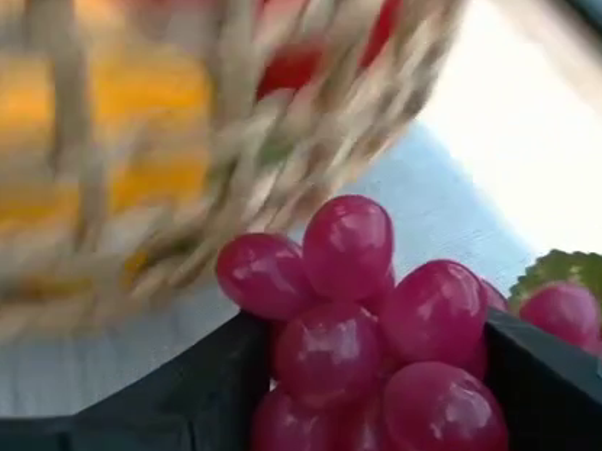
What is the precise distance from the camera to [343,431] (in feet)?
0.270

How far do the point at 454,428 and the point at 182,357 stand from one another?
4.4 cm

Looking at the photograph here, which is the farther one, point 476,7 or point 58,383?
point 476,7

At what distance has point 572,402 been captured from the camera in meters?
0.065

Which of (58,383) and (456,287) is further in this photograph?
(58,383)

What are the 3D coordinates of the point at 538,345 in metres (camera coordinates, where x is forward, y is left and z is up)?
(0.077, -0.041, -0.021)

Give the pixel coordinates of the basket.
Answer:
(161, 135)

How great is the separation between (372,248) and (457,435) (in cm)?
3.4

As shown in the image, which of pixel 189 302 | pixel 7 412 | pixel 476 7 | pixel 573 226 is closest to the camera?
pixel 7 412

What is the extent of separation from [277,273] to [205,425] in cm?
3.4

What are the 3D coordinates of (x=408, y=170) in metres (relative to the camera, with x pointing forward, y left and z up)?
(0.240, -0.056, 0.028)

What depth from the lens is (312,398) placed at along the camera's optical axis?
0.081 m

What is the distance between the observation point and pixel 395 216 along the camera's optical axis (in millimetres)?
219

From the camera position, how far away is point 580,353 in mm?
73

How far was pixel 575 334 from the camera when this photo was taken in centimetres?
8.9

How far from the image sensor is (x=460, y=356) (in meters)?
0.081

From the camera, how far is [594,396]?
60mm

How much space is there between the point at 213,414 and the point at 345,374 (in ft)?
0.082
